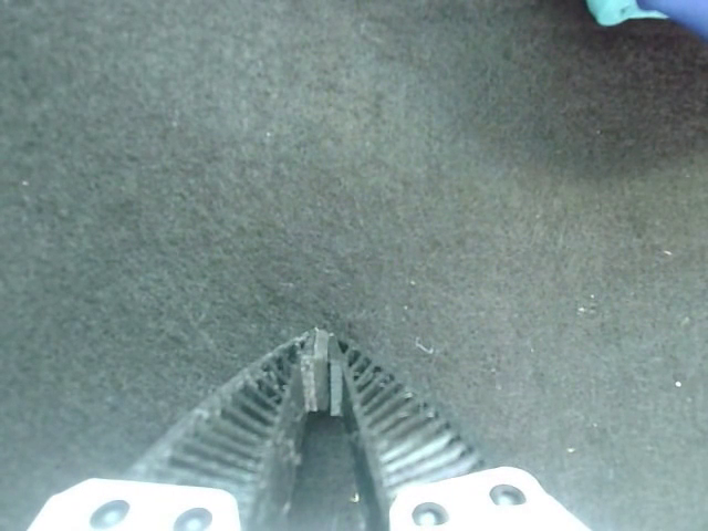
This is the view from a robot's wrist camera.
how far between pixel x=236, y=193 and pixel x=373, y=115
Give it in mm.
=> 46 mm
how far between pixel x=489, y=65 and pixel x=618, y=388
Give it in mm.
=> 106 mm
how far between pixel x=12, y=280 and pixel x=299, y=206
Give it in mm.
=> 81 mm
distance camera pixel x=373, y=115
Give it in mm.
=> 147 mm
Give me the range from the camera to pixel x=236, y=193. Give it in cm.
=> 14.3 cm
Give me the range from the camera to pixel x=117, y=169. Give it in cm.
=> 14.0 cm
